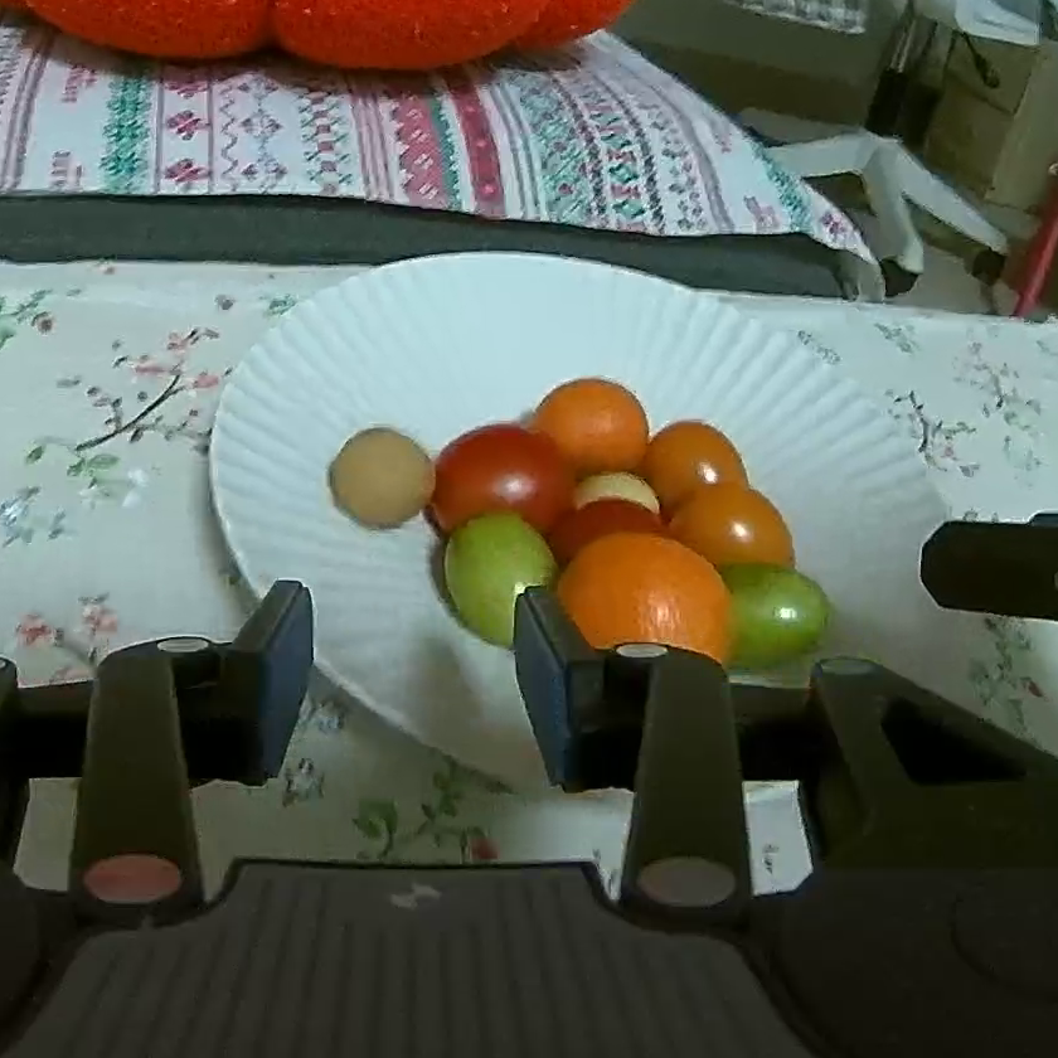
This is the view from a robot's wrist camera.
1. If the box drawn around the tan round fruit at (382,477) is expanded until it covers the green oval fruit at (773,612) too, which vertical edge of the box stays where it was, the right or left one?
left
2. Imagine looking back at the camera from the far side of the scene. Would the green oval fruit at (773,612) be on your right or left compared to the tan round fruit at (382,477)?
left
